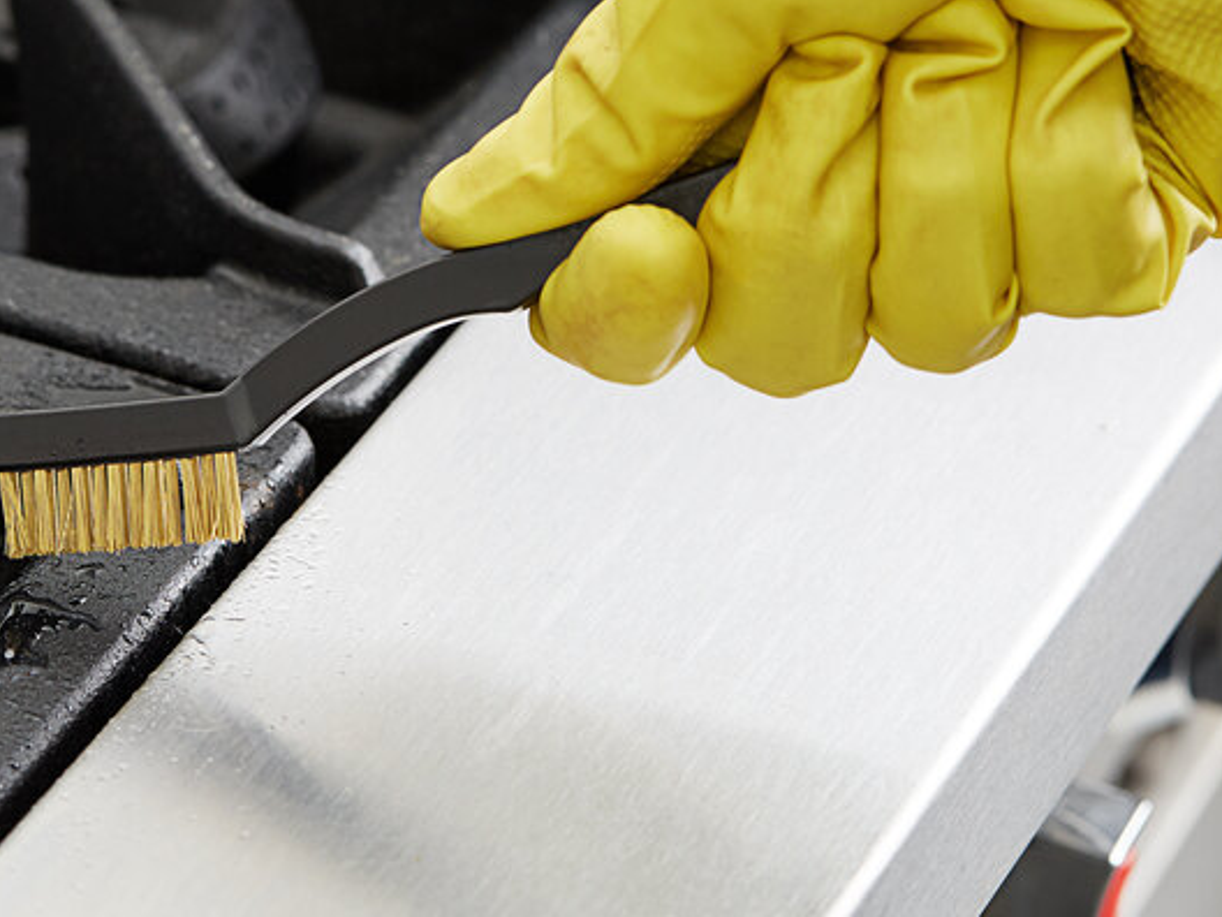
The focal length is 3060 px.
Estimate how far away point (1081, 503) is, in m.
0.464
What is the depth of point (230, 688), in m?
0.427
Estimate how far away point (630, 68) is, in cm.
42.6
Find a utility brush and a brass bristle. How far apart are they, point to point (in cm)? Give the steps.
Utility brush: pixel (204, 429), depth ~ 43.9 cm
Brass bristle: pixel (121, 505), depth ~ 44.2 cm
Offset across the image ~ 1.7 cm
Depth offset = 44.2 - 43.9 = 0.3 cm
Distance = sqrt(offset across the image**2 + depth offset**2) = sqrt(1.7**2 + 0.3**2) = 1.7 cm
